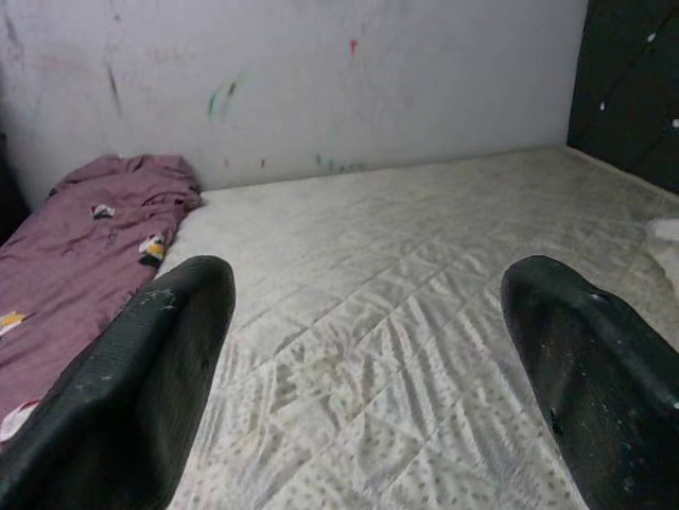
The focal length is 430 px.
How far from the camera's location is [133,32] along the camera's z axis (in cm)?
117.7

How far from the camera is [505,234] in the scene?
943 mm

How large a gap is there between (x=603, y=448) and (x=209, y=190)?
55.78 inches

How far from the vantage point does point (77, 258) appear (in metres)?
0.978

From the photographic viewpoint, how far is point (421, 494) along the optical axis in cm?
46.5

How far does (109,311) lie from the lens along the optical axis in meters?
0.797

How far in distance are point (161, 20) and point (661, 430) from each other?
4.606 ft

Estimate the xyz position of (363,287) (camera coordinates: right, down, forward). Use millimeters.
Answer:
(42, 59, 818)

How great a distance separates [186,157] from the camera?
1338 mm

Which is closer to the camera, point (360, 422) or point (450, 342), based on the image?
point (360, 422)

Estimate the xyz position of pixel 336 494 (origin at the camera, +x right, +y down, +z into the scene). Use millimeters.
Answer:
(-5, 263, 475)

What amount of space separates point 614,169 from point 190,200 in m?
1.194

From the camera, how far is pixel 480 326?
691mm

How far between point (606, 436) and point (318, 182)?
51.37 inches

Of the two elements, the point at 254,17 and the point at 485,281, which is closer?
the point at 485,281

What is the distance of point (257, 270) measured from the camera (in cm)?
91.2

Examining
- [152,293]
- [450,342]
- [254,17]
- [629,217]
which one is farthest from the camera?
[254,17]

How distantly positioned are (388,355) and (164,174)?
36.33 inches

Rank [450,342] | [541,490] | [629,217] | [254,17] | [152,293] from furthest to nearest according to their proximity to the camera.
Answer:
[254,17] > [629,217] > [450,342] > [541,490] > [152,293]

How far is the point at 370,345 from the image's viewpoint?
678 mm

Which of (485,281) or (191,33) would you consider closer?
(485,281)

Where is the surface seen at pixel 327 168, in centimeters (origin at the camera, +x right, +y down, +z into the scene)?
(-4.5, -28.4, 139.8)

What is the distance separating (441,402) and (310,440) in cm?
17.8
